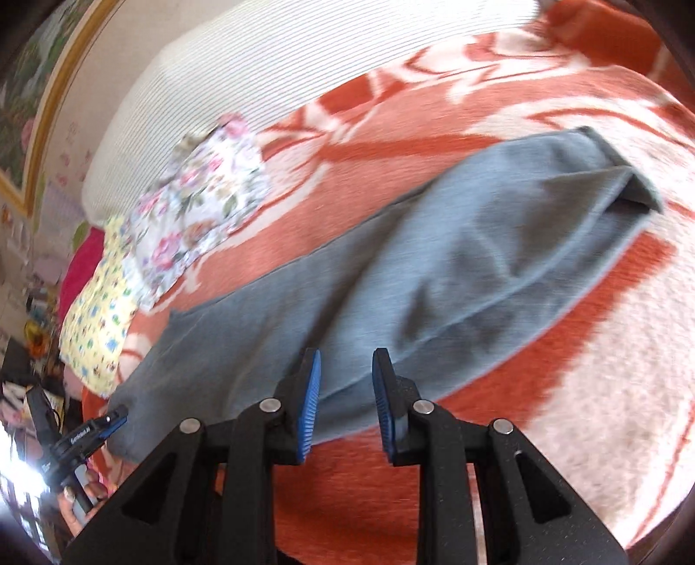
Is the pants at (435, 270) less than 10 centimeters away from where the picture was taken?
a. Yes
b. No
b

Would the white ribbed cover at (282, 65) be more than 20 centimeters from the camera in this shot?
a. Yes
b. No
a

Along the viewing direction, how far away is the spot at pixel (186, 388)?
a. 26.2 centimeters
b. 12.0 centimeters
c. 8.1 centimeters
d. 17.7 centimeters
a

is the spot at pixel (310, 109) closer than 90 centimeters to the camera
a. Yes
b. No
a

